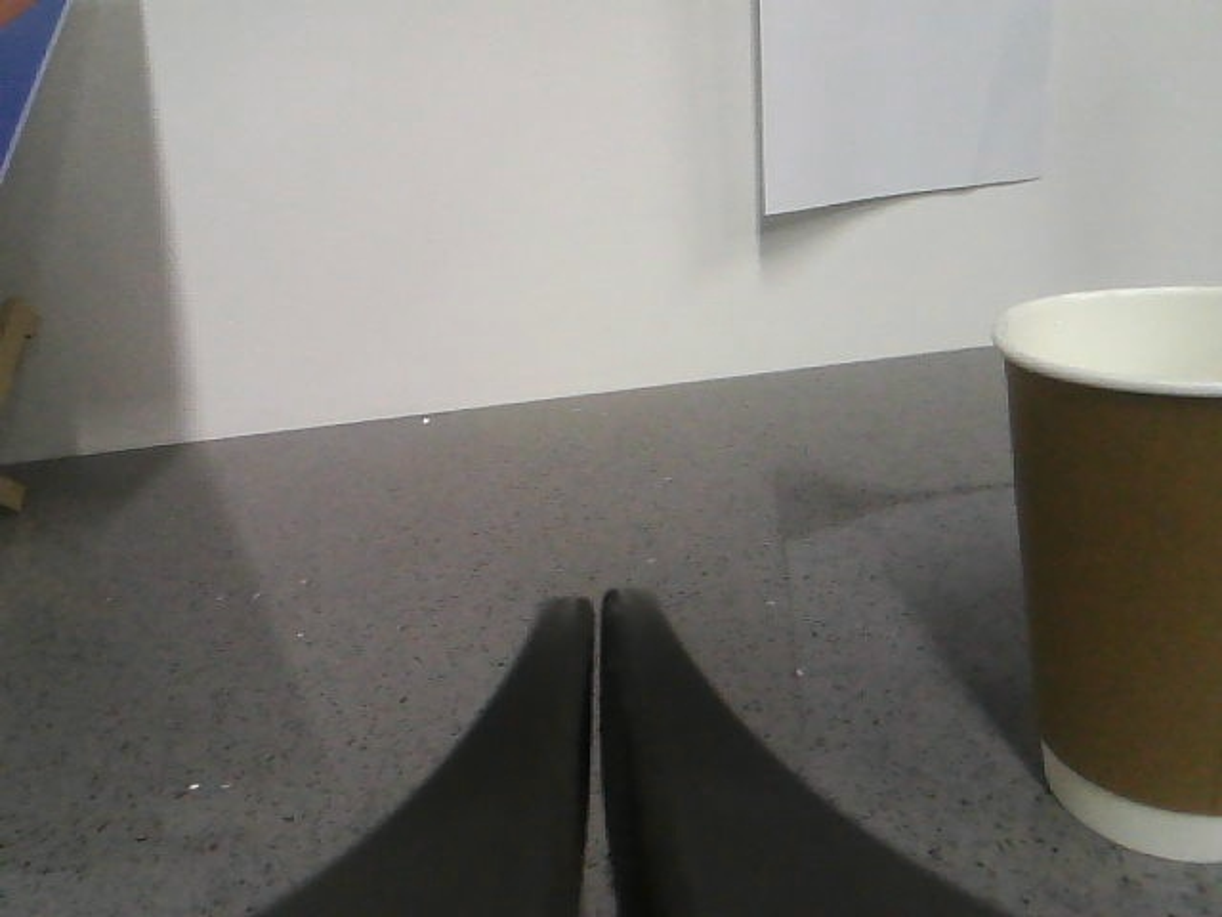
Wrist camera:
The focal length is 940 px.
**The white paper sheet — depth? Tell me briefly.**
Estimated at 610 millimetres.

